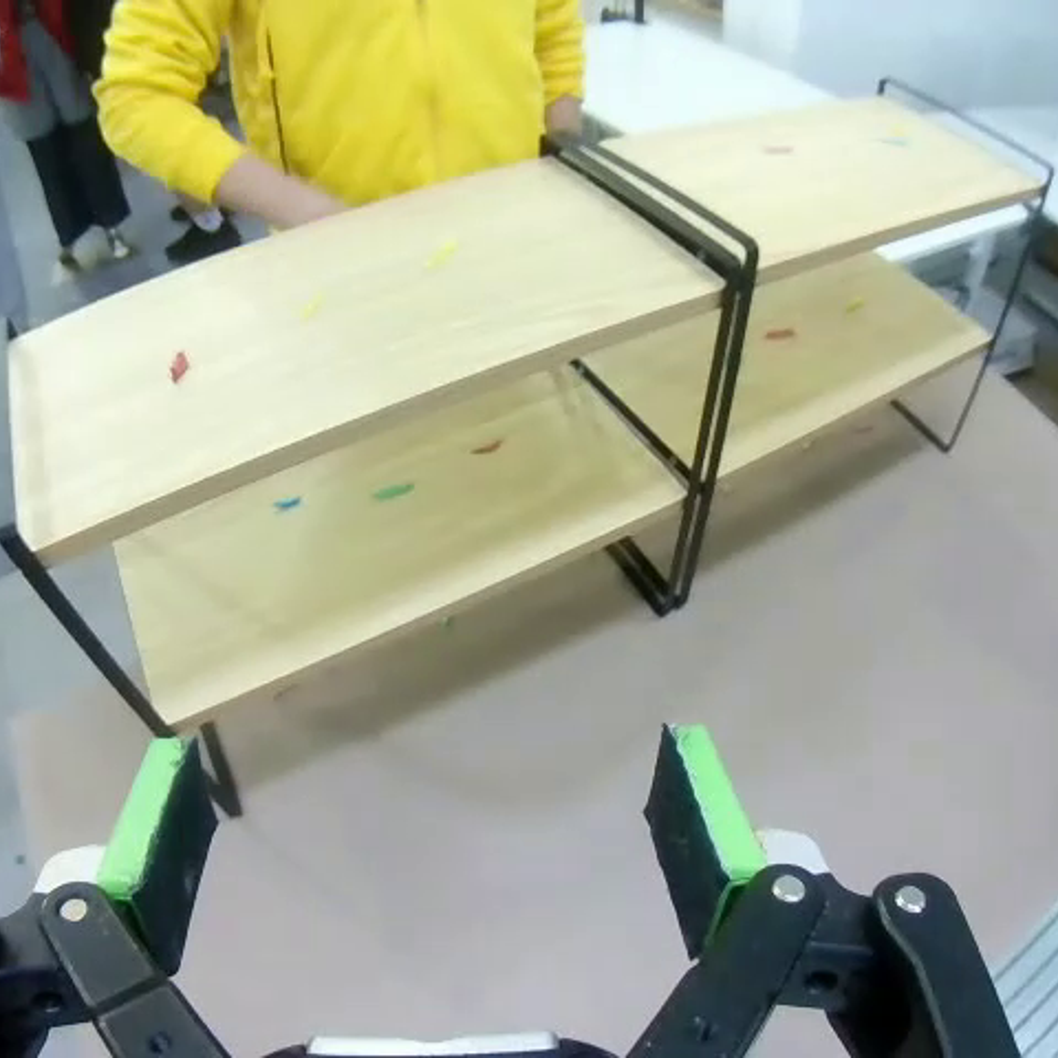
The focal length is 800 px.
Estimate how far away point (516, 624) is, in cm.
68.3
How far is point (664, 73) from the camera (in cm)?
144.3
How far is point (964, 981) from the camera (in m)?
0.067
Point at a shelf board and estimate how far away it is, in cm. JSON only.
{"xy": [250, 594], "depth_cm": 53.8}
